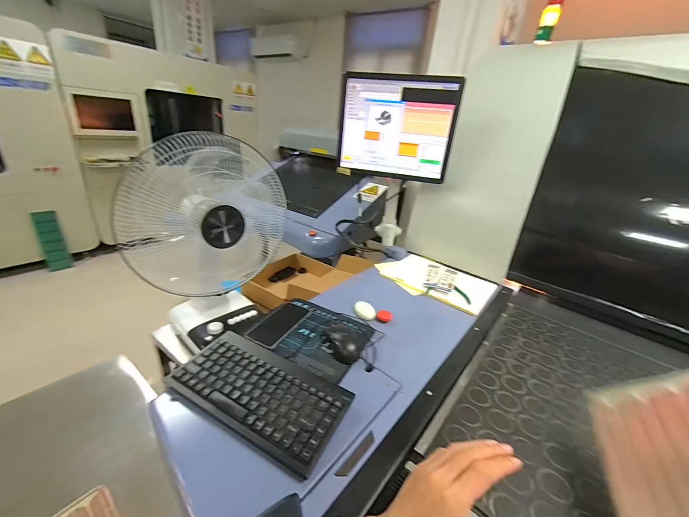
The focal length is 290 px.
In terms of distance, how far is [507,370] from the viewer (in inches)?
24.63

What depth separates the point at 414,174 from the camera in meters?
1.01

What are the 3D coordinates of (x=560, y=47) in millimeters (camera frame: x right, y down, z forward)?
(780, -760, 1062)

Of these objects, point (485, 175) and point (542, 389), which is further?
point (485, 175)

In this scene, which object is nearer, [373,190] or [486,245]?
[486,245]

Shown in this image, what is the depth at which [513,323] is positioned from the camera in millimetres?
798

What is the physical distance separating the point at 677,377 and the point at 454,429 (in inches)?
12.34

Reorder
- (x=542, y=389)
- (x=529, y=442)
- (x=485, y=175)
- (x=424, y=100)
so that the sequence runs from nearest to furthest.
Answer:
(x=529, y=442) → (x=542, y=389) → (x=424, y=100) → (x=485, y=175)

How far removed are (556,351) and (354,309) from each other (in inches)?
19.64

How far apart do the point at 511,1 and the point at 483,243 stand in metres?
1.60

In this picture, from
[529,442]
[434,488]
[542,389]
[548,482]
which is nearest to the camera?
[434,488]

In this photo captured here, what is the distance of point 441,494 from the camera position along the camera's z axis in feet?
0.94

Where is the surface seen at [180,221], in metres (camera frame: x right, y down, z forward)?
(-0.492, -0.110, 0.882)

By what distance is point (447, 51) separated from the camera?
1702 millimetres

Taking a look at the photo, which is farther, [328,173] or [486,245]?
[328,173]

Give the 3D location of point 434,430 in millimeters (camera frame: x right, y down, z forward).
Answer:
(149, 284, 486)

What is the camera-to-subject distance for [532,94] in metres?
1.00

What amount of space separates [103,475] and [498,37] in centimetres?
253.7

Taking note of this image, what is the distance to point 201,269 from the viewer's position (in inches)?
41.31

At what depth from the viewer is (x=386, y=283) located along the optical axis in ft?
3.05

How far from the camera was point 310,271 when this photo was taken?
1568mm

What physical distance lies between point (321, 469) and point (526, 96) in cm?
123.3

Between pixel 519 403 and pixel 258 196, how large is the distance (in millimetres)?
884
